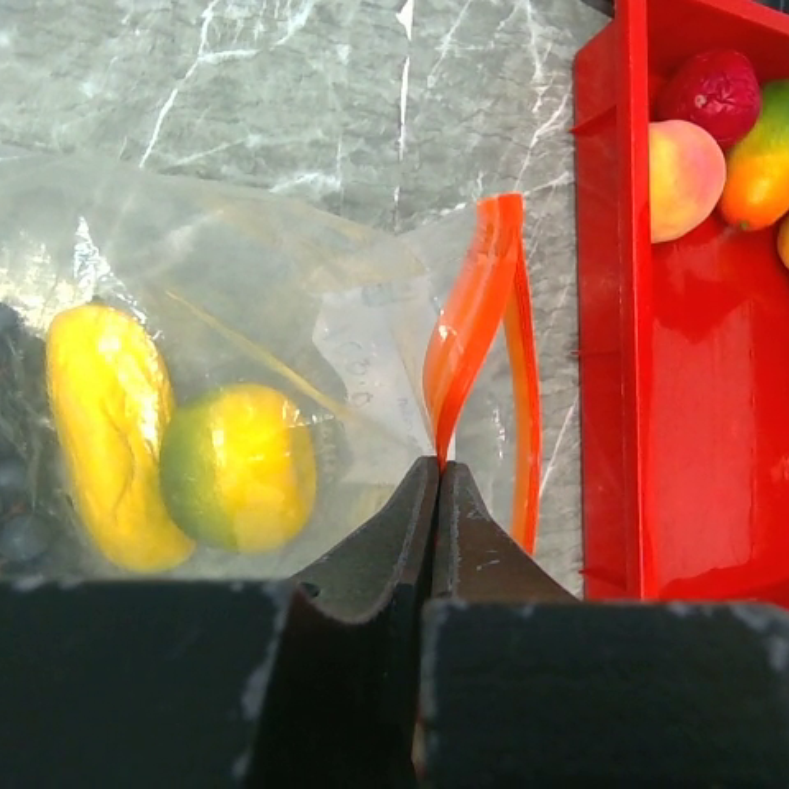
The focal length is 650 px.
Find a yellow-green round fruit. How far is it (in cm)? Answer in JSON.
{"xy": [237, 464], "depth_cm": 26.4}
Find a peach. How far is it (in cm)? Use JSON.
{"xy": [687, 160], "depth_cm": 38.3}
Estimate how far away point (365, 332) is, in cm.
36.4
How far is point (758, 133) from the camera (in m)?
0.44
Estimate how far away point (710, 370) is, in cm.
48.9
